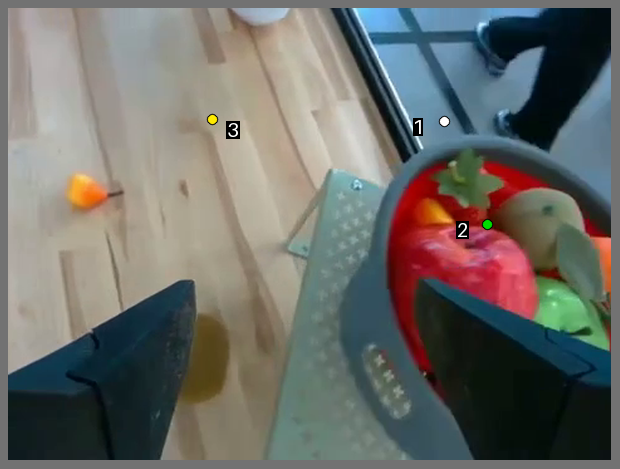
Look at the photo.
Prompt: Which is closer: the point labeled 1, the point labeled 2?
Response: the point labeled 2

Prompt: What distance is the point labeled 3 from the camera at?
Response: 18.3 in

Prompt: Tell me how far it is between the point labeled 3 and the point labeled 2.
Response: 12.7 in

